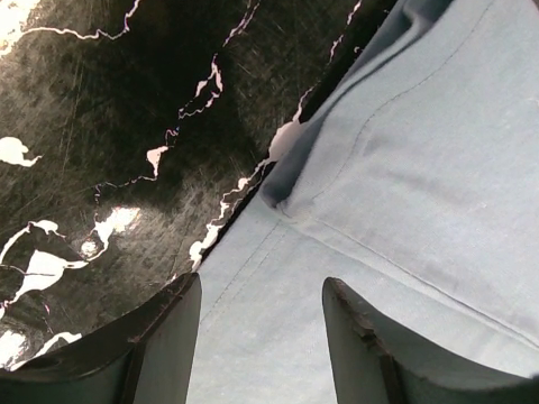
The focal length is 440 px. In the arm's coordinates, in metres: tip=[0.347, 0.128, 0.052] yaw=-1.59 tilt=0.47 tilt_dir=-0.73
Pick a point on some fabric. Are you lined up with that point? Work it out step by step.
Fabric: pixel (453, 183)
Where the gripper would land: (233, 233)
Gap right in the image ≈ 0.104 m
Gap up in the image ≈ 0.010 m
Image right, in the arm's axes = (cos(yaw), sin(yaw)) = (cos(-1.59), sin(-1.59)) = (-0.019, -1.000)
Image up, in the arm's axes = (-sin(yaw), cos(yaw)) = (1.000, -0.019)
Move = gap right × image right + gap up × image up = 0.104 × (-0.019, -1.000) + 0.010 × (1.000, -0.019) = (0.008, -0.104) m
Goal = tip + move = (0.347, 0.128) + (0.008, -0.104) = (0.355, 0.024) m
Length of the move = √(0.008² + (-0.104)²) = 0.104 m
Lined up (within 0.02 m)? 0.104 ≥ 0.02, so no
